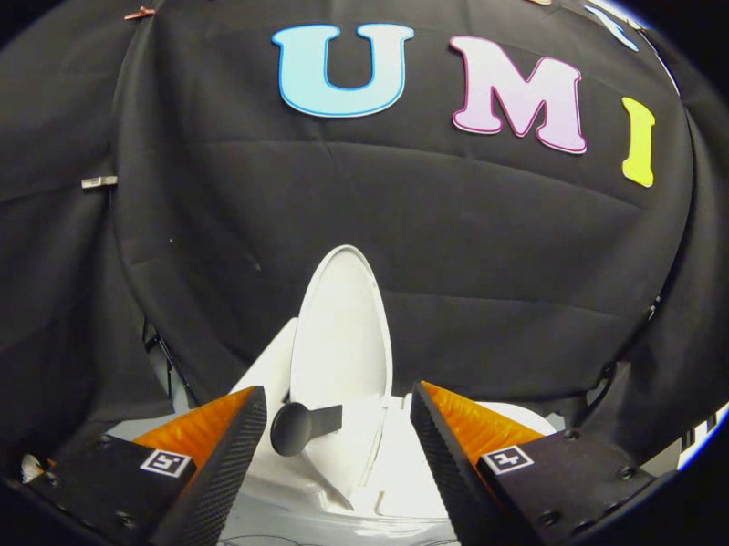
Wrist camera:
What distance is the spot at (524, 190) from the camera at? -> 24.5 in
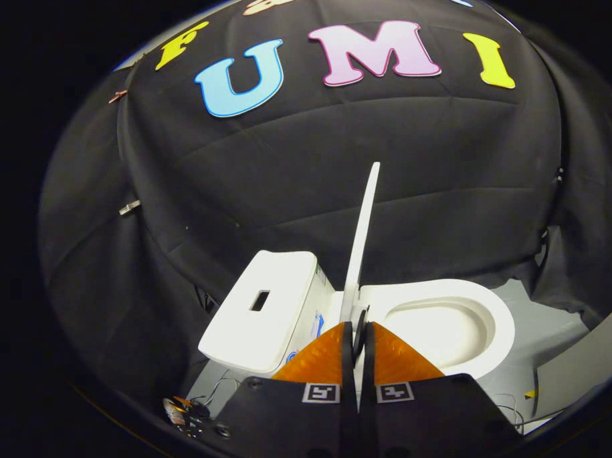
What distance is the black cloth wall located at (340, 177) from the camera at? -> 27.6 in
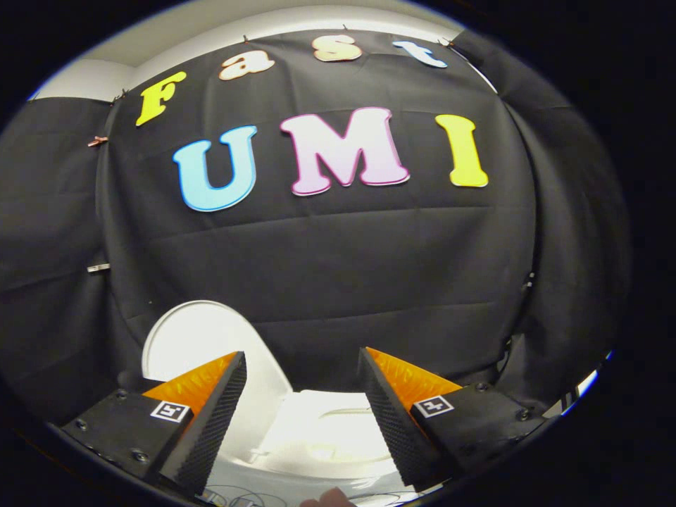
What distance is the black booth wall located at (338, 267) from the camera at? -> 29.0 in
